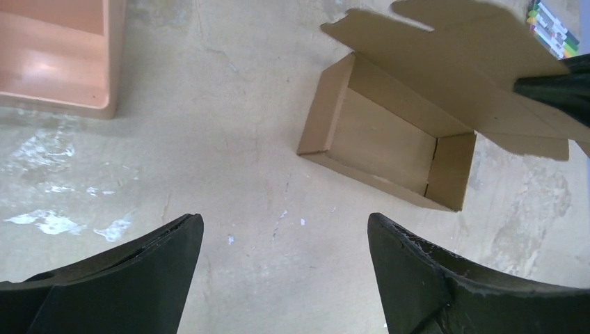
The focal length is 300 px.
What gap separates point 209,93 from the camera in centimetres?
25.2

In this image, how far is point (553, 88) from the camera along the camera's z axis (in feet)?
0.542

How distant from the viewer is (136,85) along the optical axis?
0.748 ft

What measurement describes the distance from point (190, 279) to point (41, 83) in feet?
0.590

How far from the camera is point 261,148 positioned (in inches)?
10.75

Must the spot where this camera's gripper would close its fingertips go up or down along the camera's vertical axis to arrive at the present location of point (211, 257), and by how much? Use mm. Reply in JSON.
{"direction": "down", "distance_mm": 49}

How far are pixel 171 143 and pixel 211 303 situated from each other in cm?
13.8

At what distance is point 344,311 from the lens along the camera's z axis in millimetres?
312

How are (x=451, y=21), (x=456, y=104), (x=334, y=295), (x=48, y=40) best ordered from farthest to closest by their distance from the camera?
1. (x=334, y=295)
2. (x=456, y=104)
3. (x=48, y=40)
4. (x=451, y=21)

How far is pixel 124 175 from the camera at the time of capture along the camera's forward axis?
224 millimetres

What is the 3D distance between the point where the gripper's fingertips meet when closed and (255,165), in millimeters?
129

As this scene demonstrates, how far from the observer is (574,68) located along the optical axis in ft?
0.513

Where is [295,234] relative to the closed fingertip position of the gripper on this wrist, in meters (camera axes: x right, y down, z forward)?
(0.004, 0.037, 0.139)

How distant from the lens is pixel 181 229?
0.394 feet

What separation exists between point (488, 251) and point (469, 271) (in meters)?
0.426

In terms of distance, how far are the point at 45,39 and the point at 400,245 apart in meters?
0.257

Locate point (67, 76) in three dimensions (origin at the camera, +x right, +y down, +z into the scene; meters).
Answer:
(-0.162, -0.065, 0.207)

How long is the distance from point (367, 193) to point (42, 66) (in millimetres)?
296

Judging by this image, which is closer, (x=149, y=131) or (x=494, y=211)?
(x=149, y=131)

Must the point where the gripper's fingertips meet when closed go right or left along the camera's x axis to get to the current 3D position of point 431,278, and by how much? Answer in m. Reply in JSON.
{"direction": "right", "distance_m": 0.043}

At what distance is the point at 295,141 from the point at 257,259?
11.5 centimetres

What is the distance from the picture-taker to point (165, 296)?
10.6cm

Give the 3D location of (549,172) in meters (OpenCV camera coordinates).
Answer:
(0.430, 0.005, 0.507)

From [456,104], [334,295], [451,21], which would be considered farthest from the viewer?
[334,295]

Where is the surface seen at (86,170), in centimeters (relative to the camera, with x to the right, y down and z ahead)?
(-15.3, 0.0, 21.3)

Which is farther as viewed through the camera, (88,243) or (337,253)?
(337,253)

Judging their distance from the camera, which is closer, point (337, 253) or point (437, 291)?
point (437, 291)
